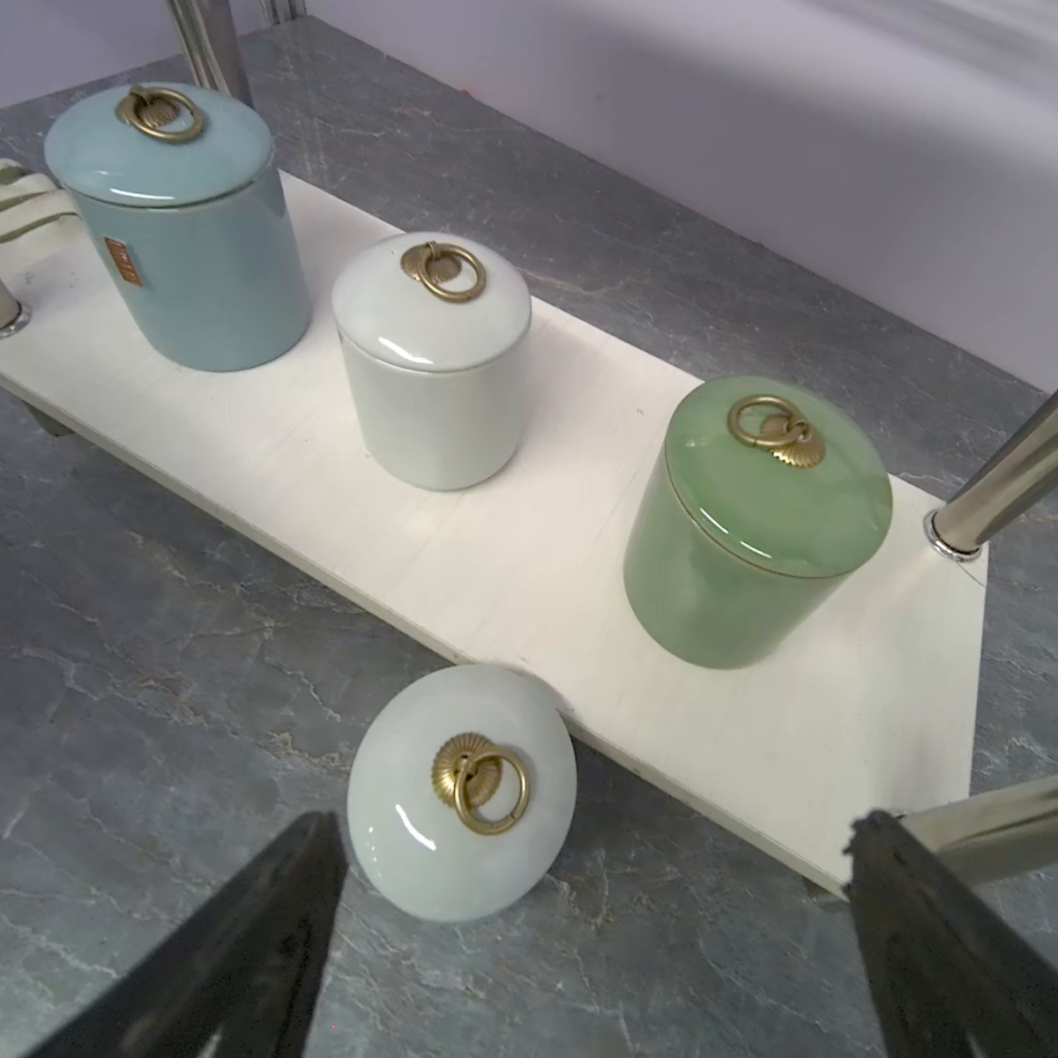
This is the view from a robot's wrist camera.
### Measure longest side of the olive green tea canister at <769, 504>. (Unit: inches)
~4.2 in

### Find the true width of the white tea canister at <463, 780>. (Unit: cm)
~7.4 cm

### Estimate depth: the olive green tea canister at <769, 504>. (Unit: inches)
~7.3 in

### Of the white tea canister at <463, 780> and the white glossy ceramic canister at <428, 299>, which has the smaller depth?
the white tea canister

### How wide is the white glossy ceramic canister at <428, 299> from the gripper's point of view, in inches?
~2.7 in

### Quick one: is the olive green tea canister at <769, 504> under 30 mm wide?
no

